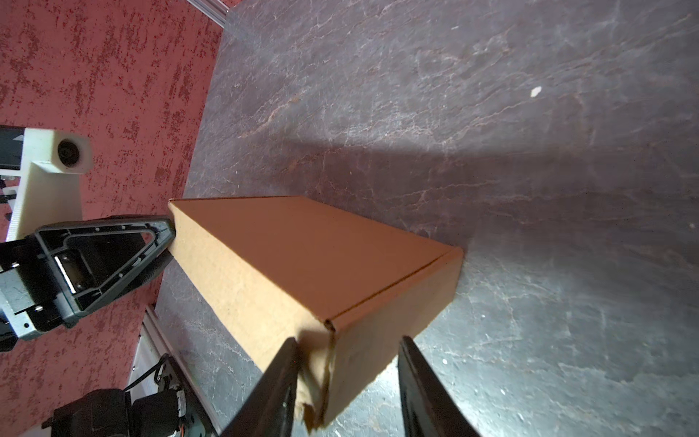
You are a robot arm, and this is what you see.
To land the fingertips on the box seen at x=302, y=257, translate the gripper 2cm left, 1cm up and 5cm forward.
